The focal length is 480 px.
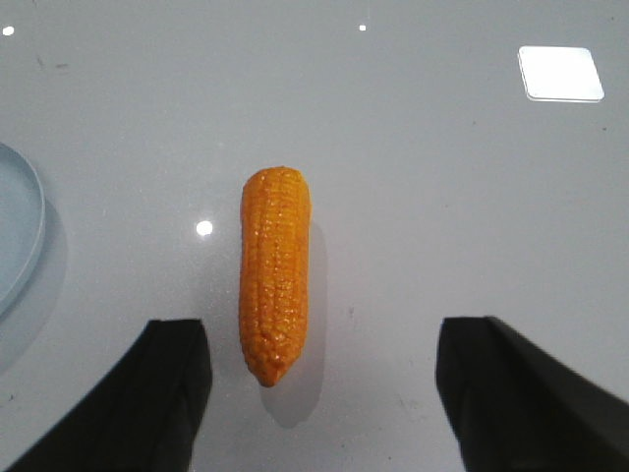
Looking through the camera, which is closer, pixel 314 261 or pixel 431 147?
pixel 314 261

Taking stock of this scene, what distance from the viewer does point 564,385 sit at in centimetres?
8.1

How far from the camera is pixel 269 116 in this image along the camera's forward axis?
39.1 cm

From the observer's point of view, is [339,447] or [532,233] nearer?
[339,447]

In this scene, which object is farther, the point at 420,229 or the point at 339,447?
the point at 420,229

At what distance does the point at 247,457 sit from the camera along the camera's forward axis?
261 mm

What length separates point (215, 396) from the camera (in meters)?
0.276

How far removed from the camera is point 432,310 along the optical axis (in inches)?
11.94

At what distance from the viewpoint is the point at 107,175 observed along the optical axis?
36.0 centimetres

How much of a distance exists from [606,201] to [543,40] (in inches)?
6.83

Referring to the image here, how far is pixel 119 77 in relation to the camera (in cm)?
41.5

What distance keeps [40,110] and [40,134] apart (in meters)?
0.026

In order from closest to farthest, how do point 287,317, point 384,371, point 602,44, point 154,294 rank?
point 287,317, point 384,371, point 154,294, point 602,44

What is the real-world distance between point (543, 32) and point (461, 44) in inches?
3.10

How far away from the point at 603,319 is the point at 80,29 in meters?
0.481

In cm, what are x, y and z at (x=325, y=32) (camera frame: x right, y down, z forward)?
(1.3, -17.5, 44.4)

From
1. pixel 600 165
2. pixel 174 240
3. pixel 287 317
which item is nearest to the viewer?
pixel 287 317

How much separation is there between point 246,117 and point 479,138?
0.184 meters

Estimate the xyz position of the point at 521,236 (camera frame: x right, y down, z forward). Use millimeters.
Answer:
(143, 8, 331)

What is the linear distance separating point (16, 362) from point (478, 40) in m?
0.433

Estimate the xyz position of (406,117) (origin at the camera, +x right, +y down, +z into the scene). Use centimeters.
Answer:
(7.6, -8.6, 39.0)

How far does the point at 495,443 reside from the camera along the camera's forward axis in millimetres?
80

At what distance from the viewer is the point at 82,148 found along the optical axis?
37.3cm
